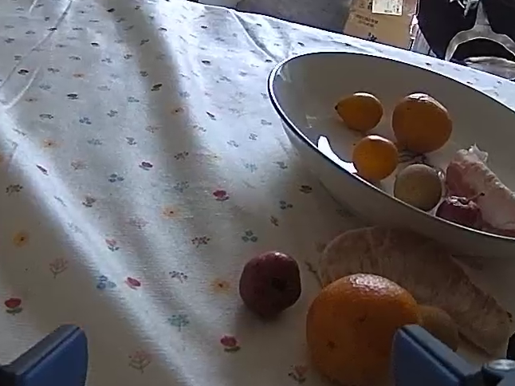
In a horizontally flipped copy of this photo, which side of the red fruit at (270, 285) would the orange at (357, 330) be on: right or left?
left
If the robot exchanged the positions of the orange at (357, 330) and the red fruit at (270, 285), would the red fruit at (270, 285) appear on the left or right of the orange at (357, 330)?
right
